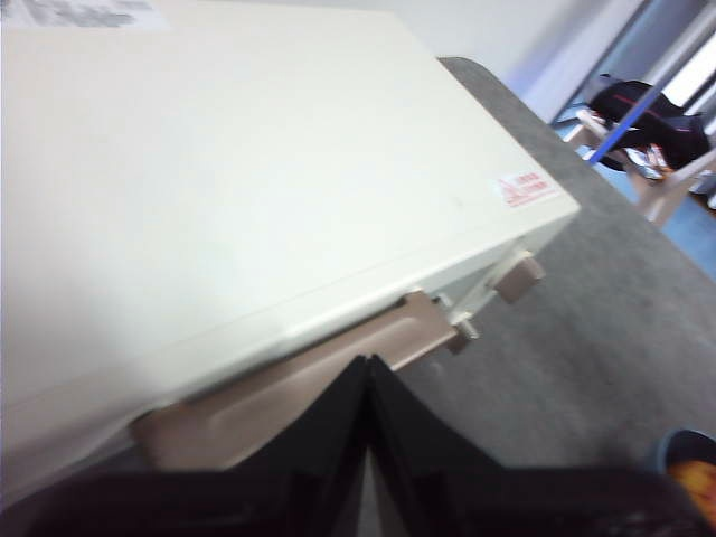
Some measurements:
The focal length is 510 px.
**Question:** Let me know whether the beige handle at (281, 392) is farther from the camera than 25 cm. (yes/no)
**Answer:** no

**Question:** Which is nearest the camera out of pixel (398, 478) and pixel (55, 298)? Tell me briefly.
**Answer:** Closer: pixel (398, 478)

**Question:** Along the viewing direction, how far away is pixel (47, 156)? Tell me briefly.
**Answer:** Estimated at 19 cm.

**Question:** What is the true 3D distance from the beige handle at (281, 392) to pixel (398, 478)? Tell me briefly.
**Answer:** Roughly 11 cm in a straight line.

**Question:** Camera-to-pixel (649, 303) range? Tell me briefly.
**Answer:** About 66 cm from the camera.

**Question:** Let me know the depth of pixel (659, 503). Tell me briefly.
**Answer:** 5 cm, roughly.

